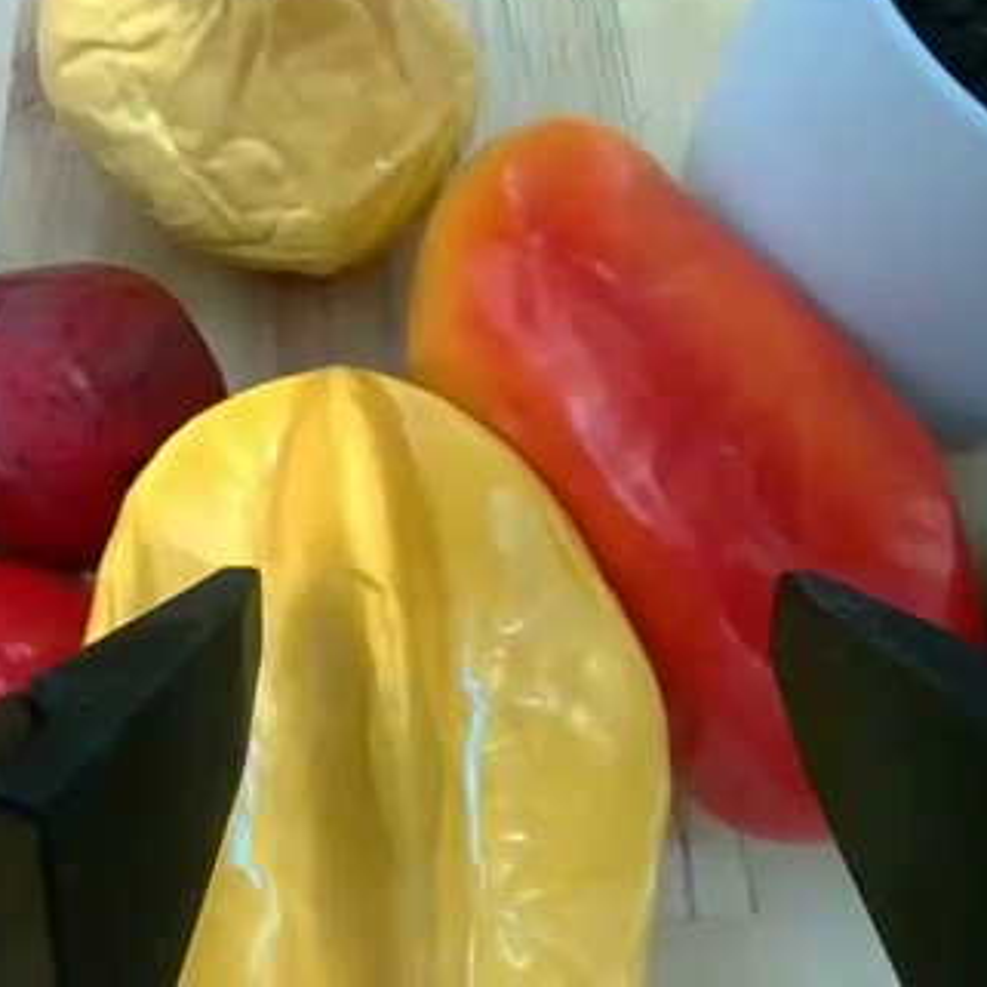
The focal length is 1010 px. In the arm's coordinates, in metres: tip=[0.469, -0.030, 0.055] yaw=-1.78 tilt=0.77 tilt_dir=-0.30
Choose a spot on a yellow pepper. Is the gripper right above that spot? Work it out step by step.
Yellow pepper: pixel (376, 684)
Spot straight below the gripper: (505, 630)
Offset right in the image ≈ -0.016 m
Offset up in the image ≈ -0.008 m
Image right, in the arm's axes = (cos(yaw), sin(yaw)) = (cos(-1.78), sin(-1.78)) = (-0.208, -0.978)
Image up, in the arm's axes = (-sin(yaw), cos(yaw)) = (0.978, -0.208)
Move = offset right × image right + offset up × image up = -0.016 × (-0.208, -0.978) + (-0.008) × (0.978, -0.208) = (-0.004, 0.017) m
New position = tip + move = (0.469, -0.030) + (-0.004, 0.017) = (0.465, -0.013) m
Distance to move = √((-0.004)² + 0.017²) = 0.017 m
Lined up (within 0.02 m)? 0.017 < 0.02, so yes
